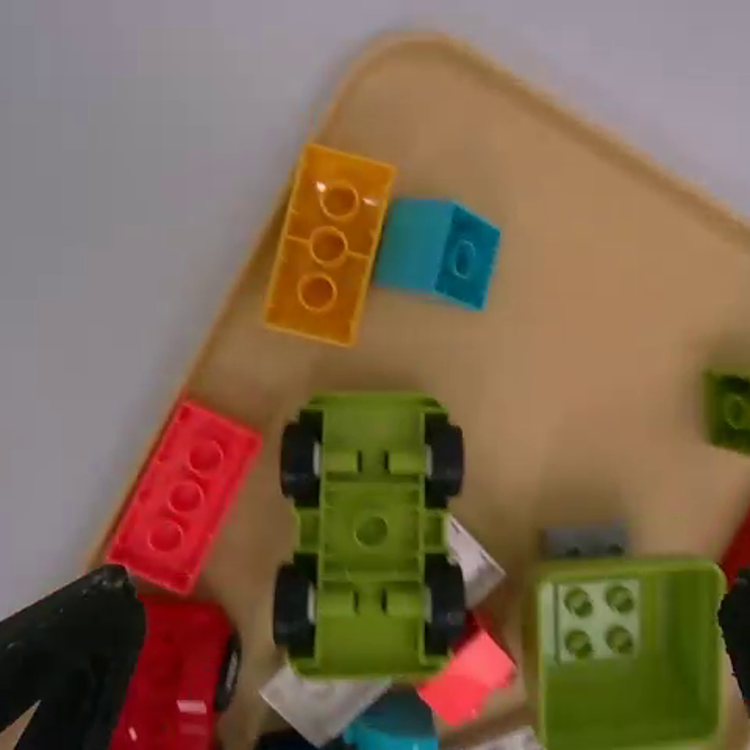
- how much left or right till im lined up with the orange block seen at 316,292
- Left: 3.9cm
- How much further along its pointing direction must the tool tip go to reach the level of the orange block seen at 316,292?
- Approx. 13.6cm
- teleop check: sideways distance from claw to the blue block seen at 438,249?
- Right: 0.4cm
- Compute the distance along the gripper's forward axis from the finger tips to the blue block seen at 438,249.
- Approx. 13.6cm
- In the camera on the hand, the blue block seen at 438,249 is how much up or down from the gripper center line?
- Up: 2.1cm
